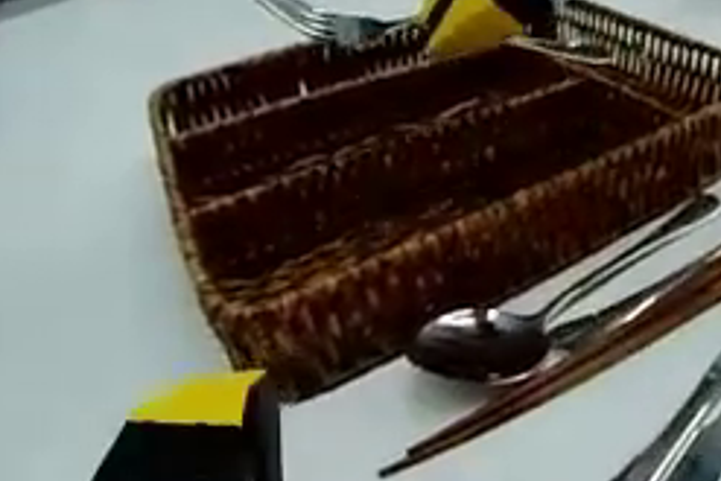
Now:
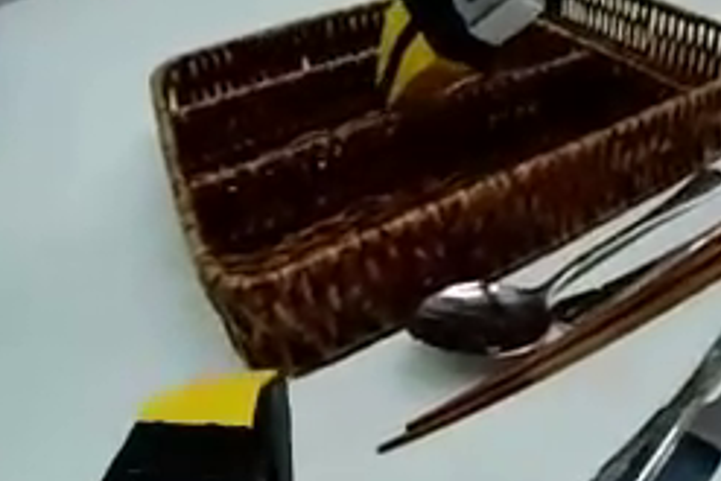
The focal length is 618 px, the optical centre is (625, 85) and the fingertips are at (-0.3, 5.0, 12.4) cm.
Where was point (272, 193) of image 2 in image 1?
[272, 219]
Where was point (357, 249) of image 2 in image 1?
[356, 278]
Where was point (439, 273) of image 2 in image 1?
[439, 300]
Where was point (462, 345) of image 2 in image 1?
[461, 372]
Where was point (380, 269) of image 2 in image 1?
[380, 298]
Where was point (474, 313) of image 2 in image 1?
[472, 341]
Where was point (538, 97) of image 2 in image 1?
[533, 124]
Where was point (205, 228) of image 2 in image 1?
[205, 256]
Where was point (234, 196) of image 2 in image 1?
[234, 223]
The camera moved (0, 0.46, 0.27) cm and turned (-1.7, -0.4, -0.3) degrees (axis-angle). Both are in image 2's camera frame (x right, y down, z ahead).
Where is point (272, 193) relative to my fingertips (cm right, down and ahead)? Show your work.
Same point in image 1: (272, 219)
Lens distortion: too large to triangulate
Estimated depth ≈ 24.6 cm
Right of the camera ≈ -16.1 cm
Down from the camera ≈ 5.0 cm
From the fingertips = (right, down, depth) − fingertips = (-16.1, 5.0, 24.6) − (-0.3, 5.0, 12.4) = (-15.8, 0.0, 12.2) cm
If I closed now, would that point be between the fingertips? no
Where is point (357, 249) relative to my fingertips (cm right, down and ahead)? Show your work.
Same point in image 1: (356, 278)
Lens distortion: too large to triangulate
Estimated depth ≈ 19.7 cm
Right of the camera ≈ -9.4 cm
Down from the camera ≈ 5.8 cm
From the fingertips = (right, down, depth) − fingertips = (-9.4, 5.8, 19.7) − (-0.3, 5.0, 12.4) = (-9.1, 0.8, 7.3) cm
If I closed now, would that point be between the fingertips? no
